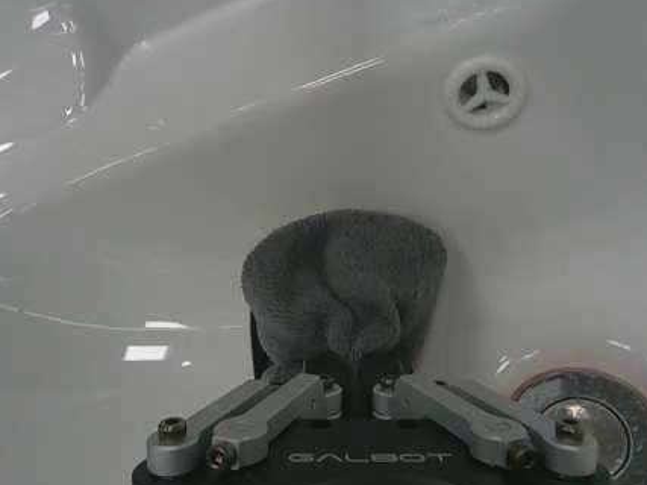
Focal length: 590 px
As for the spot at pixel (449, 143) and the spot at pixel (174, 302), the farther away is the spot at pixel (174, 302).
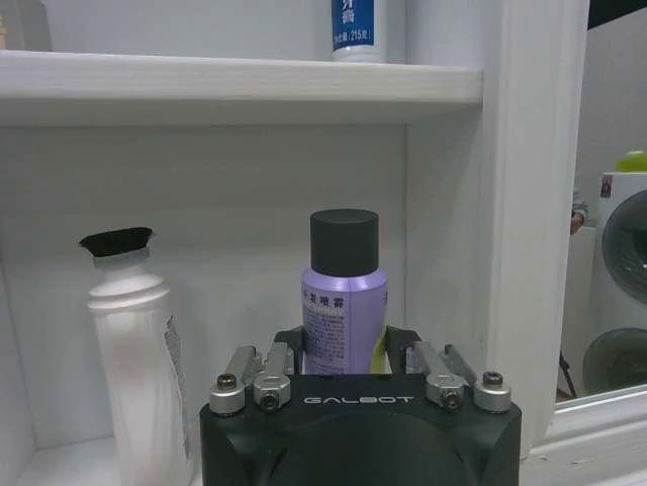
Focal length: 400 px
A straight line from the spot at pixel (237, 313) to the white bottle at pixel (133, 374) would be 4 inches long.
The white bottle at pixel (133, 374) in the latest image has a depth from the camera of 8 inches.
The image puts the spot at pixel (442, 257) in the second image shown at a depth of 10 inches.
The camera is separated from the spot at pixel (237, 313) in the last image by 11 inches.
